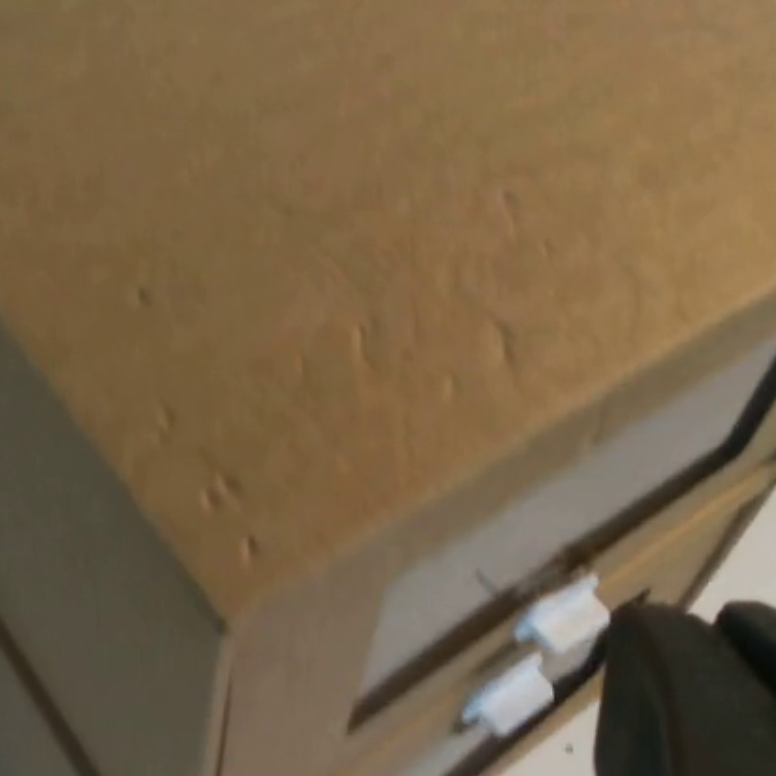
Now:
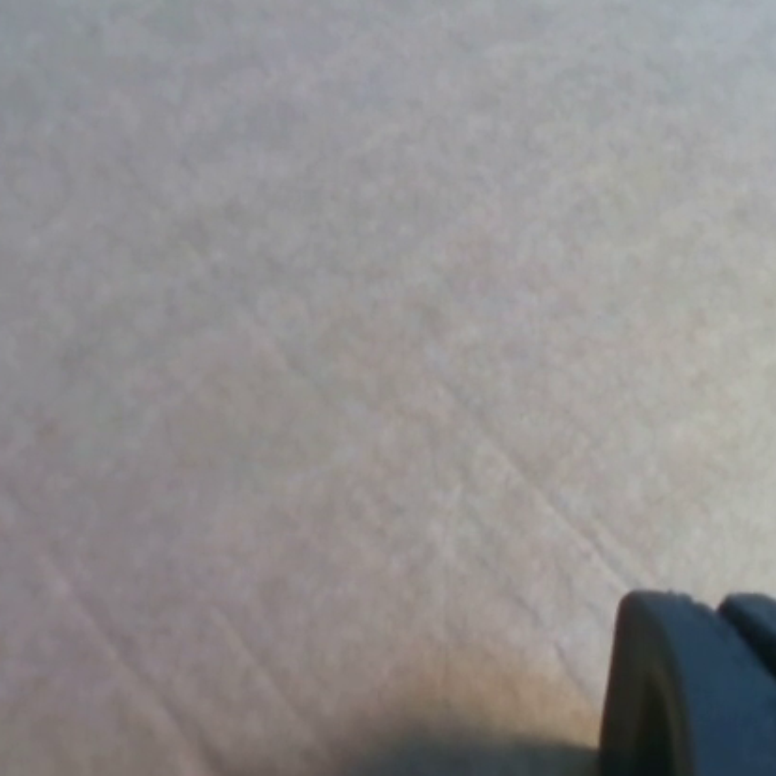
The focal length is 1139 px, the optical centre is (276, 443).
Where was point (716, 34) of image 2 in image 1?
out of view
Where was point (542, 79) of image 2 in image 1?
out of view
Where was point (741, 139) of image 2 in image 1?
out of view
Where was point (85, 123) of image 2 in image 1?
out of view
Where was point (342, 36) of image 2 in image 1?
out of view
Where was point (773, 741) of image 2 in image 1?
on the gripper
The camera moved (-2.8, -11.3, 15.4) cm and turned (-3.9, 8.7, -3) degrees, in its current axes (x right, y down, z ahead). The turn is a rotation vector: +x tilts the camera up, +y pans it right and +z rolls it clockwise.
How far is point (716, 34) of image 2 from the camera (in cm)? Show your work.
In image 1: out of view, so can't triangulate
Estimated depth ~ 23.3 cm
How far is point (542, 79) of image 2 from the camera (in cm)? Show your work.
In image 1: out of view, so can't triangulate
Estimated depth ~ 20.5 cm
